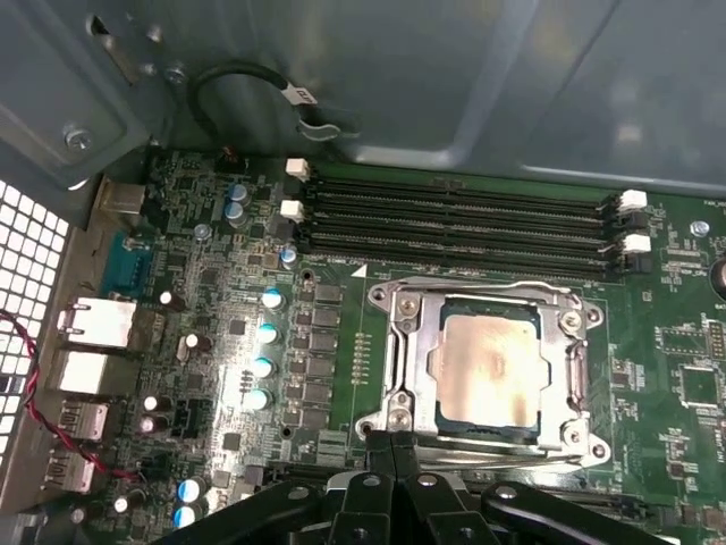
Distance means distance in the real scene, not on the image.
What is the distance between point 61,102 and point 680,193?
0.252 m

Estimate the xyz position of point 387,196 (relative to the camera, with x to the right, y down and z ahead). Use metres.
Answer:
(0.012, -0.037, 0.207)

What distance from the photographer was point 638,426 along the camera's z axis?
0.603 ft

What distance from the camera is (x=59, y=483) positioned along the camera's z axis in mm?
161

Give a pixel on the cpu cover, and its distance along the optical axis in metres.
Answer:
(573, 375), 0.183 metres

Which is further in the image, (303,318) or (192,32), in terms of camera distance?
(303,318)

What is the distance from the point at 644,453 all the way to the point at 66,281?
23.5 cm

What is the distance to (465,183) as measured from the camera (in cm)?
21.1

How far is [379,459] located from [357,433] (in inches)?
1.81

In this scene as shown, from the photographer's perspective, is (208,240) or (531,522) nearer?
(531,522)

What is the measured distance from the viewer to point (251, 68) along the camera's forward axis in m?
0.158

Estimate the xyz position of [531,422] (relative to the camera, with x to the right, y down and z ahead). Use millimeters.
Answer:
(67, 57, 176)

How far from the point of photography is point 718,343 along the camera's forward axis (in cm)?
19.3

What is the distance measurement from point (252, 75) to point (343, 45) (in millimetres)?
36

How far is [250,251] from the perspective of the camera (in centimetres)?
20.1

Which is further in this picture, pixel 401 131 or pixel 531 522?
pixel 401 131

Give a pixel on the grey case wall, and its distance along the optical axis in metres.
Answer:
[454, 80], 0.160 metres

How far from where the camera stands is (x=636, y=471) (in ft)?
0.588

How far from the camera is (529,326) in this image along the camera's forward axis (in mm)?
186
